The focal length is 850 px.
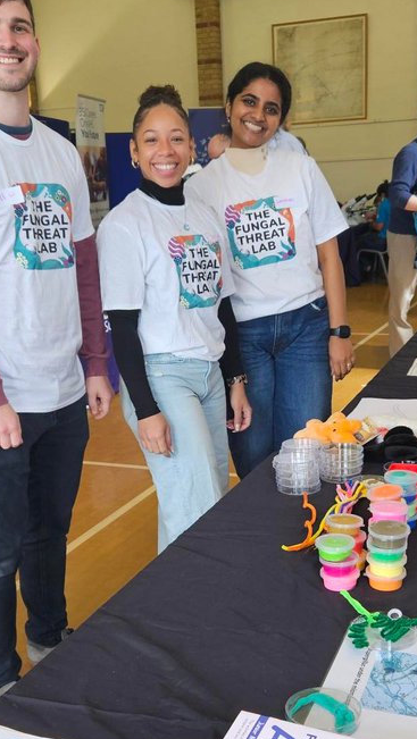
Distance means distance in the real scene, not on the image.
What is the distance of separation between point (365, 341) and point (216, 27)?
19.8 feet

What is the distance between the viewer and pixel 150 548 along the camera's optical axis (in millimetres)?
2847

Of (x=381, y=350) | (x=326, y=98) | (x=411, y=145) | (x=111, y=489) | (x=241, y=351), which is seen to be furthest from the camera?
(x=326, y=98)

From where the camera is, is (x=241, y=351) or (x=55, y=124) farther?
(x=55, y=124)

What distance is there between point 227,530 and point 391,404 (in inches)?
32.0

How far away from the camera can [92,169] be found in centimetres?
646

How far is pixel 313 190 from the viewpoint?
89.3 inches

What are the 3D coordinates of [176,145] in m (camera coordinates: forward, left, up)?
(1.88, 0.07, 0.47)

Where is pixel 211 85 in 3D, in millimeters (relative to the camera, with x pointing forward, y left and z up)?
(10778, -42, 3423)

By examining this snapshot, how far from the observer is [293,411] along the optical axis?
236cm

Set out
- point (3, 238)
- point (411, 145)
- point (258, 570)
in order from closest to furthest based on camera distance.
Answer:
point (258, 570) < point (3, 238) < point (411, 145)

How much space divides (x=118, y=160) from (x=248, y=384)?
5775mm

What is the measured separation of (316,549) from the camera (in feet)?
4.37

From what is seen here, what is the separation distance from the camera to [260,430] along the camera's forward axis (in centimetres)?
235

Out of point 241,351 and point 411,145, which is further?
point 411,145

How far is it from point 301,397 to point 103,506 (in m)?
1.21

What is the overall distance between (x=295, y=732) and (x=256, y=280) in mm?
1514

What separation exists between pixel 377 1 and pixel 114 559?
897 cm

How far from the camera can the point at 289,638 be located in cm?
108

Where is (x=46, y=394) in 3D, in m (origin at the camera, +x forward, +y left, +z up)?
(1.71, 0.33, -0.05)

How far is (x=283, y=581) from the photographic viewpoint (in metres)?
1.24

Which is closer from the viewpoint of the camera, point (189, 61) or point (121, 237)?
point (121, 237)

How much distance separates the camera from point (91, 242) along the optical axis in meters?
1.93
